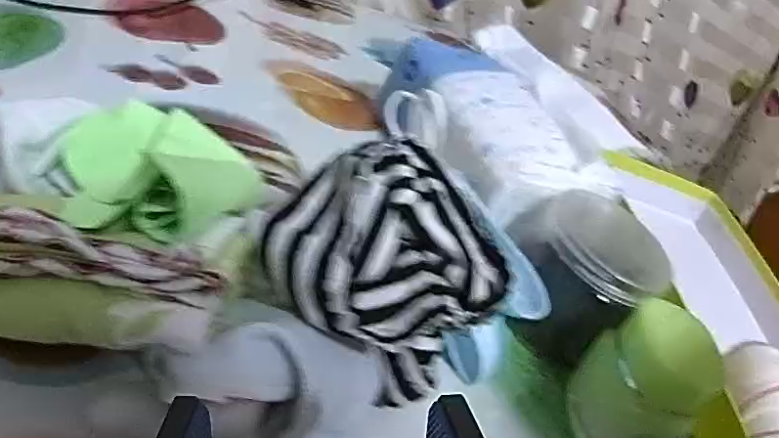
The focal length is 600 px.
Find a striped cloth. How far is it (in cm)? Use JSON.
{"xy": [378, 255], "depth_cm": 18.3}
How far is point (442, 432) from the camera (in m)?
0.11
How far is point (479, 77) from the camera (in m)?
0.32
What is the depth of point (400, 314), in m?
0.18
